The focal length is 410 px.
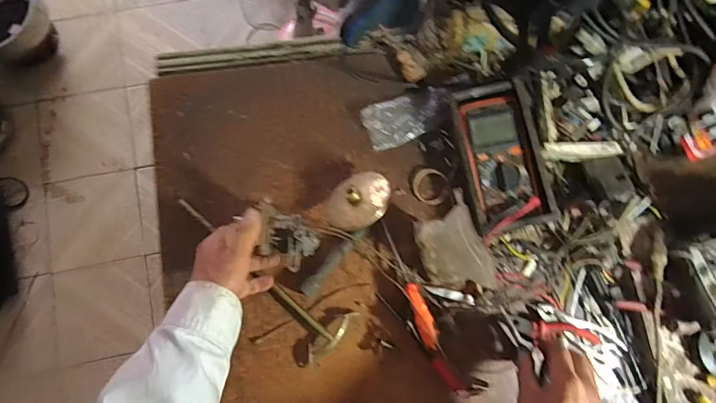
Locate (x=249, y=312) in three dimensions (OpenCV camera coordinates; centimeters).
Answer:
(-15.0, 15.3, 56.8)

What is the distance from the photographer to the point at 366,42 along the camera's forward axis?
0.65 m

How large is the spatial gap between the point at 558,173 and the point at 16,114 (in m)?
1.58

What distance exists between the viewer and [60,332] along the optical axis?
1.27m

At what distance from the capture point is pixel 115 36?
146.1 cm

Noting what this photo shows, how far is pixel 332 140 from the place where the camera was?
608 mm

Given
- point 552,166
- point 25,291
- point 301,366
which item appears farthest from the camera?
point 25,291

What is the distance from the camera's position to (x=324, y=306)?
57.8 cm

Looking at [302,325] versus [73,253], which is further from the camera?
[73,253]

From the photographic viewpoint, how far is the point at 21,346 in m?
1.26

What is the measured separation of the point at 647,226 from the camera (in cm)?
60.3

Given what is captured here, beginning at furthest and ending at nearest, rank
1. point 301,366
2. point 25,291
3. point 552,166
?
1. point 25,291
2. point 552,166
3. point 301,366

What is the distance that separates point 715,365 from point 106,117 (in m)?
1.66

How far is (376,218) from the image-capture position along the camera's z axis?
0.53m

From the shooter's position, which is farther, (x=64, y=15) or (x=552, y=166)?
(x=64, y=15)

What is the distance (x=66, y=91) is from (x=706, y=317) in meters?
1.74

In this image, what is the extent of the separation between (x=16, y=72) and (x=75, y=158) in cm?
30.1

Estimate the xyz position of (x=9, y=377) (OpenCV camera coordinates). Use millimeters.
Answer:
(-1058, 533, 1245)

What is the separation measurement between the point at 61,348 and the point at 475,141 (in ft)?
4.60

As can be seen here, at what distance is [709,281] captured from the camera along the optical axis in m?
0.53

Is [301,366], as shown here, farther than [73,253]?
No

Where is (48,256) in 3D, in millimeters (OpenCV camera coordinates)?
(-985, 176, 1304)

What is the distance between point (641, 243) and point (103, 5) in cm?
174.1
